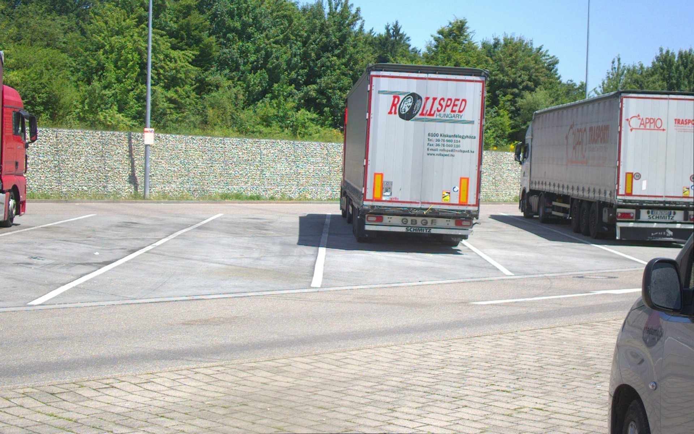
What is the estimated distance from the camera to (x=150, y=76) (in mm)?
51954

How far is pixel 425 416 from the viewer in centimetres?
768

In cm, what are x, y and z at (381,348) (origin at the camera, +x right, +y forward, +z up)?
(34, 1144, -125)

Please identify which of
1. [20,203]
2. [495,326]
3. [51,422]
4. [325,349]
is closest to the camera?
[51,422]

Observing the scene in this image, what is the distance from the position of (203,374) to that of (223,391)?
61 centimetres

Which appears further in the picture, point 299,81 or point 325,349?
point 299,81

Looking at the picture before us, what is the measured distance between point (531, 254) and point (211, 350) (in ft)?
57.5

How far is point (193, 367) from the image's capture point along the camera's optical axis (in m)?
10.1

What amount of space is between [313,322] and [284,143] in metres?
40.1

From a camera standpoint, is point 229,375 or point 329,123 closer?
point 229,375

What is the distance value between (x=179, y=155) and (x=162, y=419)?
4292 cm

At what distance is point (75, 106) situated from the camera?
48858 mm

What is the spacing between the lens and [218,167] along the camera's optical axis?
51.1 meters

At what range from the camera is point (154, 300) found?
16598 mm

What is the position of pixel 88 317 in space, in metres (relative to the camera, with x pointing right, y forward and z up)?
(-2.95, 14.27, -1.19)

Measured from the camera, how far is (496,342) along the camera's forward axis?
11.2m

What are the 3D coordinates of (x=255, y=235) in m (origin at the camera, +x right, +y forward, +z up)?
(-2.16, 29.73, -0.55)

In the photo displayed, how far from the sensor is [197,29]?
55.5m

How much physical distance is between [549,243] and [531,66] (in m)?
40.2

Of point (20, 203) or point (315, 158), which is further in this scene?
point (315, 158)

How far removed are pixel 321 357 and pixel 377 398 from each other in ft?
5.40

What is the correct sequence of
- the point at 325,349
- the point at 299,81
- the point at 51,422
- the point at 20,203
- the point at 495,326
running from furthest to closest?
the point at 299,81 → the point at 20,203 → the point at 495,326 → the point at 325,349 → the point at 51,422

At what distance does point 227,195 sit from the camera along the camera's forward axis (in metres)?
50.2
